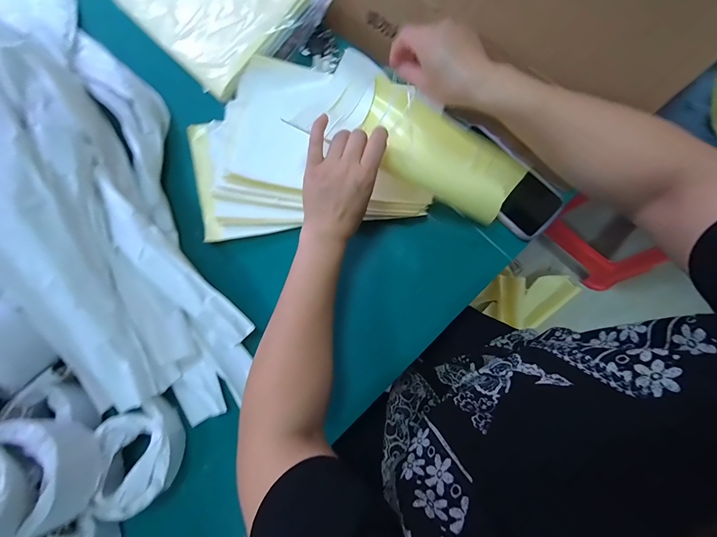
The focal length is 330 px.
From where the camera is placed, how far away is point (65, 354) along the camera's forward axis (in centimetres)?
33.2

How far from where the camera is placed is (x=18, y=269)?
0.331 metres

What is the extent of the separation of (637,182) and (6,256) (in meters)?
0.610

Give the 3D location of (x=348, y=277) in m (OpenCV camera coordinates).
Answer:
(-0.012, 0.013, 0.427)

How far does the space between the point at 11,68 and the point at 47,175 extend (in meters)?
0.156

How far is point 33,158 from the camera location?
0.343 meters

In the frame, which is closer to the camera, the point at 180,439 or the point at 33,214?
the point at 33,214

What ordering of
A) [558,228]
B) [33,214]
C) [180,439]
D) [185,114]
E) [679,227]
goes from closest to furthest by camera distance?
[679,227], [33,214], [180,439], [185,114], [558,228]

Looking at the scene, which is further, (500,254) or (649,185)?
(500,254)

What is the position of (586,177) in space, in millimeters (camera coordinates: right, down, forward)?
(225, -90, 325)

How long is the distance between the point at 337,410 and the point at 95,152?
1.382ft

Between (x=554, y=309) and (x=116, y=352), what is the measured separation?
1222 mm

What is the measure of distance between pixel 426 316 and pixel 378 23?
16.09 inches

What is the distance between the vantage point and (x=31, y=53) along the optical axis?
1.288 feet

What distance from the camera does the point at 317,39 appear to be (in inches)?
19.71

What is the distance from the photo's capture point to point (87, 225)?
0.356 meters

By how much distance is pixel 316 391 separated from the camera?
298 millimetres

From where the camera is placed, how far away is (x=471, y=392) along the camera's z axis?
290mm

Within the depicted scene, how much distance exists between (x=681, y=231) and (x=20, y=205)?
60.6cm

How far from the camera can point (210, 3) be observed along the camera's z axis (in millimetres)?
482

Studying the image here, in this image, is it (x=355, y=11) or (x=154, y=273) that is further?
(x=355, y=11)

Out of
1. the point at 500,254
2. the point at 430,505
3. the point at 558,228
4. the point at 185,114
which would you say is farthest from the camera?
the point at 558,228

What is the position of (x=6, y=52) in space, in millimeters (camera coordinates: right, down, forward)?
(-409, -252, 385)
